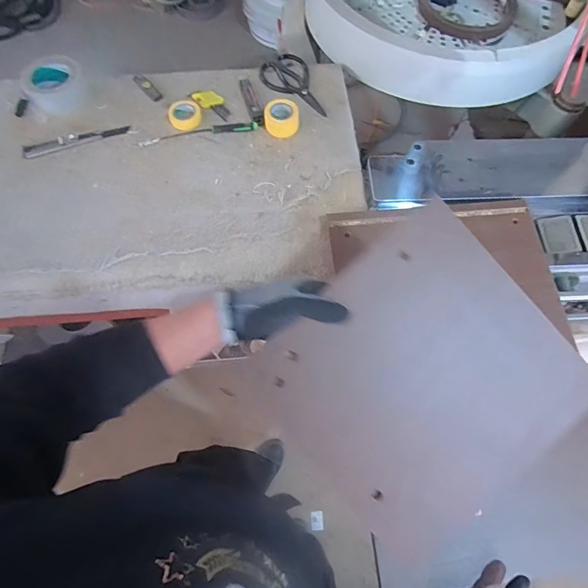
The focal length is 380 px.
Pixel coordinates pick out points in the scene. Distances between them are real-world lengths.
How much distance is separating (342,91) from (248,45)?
5.619ft

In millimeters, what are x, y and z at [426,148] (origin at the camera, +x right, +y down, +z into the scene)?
(254, -278, 722)

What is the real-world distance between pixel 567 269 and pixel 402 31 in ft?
2.077

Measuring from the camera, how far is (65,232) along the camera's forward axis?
0.685 m

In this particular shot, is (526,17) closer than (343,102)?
No

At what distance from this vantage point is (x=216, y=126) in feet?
2.523

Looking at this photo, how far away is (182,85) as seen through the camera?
0.810 meters

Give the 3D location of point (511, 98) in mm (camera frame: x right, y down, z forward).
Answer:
(463, -414, 796)

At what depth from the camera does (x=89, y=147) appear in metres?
0.751

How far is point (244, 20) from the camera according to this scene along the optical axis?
83.38 inches

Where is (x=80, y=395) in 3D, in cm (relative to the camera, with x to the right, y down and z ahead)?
(-22.4, 10.8, 39.9)

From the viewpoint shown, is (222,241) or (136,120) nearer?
(222,241)

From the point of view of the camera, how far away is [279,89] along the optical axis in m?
0.817

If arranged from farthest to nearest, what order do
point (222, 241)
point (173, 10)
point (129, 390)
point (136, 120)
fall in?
point (173, 10) → point (136, 120) → point (222, 241) → point (129, 390)

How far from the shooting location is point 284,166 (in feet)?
2.393

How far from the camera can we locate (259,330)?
43.2 cm

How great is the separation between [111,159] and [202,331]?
502 mm

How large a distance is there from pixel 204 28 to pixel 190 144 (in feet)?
6.310

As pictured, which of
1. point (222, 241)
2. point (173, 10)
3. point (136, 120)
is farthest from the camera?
point (173, 10)

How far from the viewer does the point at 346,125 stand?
2.491 ft

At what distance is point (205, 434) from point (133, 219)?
1093 mm

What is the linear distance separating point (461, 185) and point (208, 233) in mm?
471

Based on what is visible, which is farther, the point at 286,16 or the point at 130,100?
the point at 286,16
